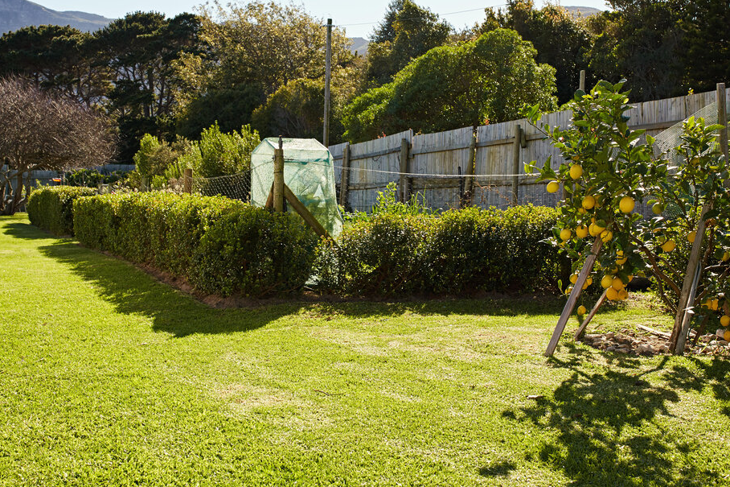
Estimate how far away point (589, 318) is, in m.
4.78
